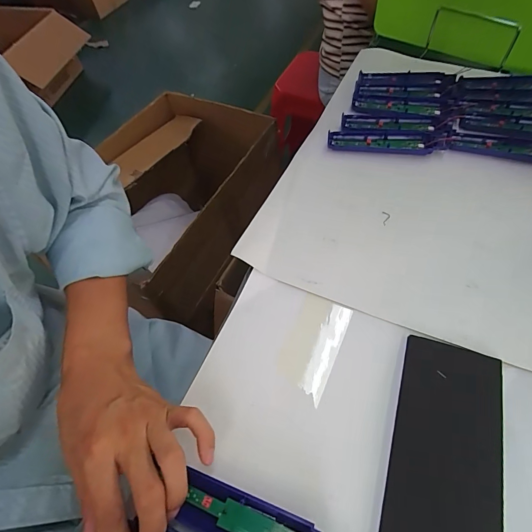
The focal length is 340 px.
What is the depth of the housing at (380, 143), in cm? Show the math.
Opposite edges: (327, 141), (434, 146)
True size ≈ 16.2 cm
Size in pixels = √((434 − 327)² + (146 − 141)²) = 107 px
Depth = focal length × true size / size in pixels = 340 × 16.2 / 107 = 51.5 cm
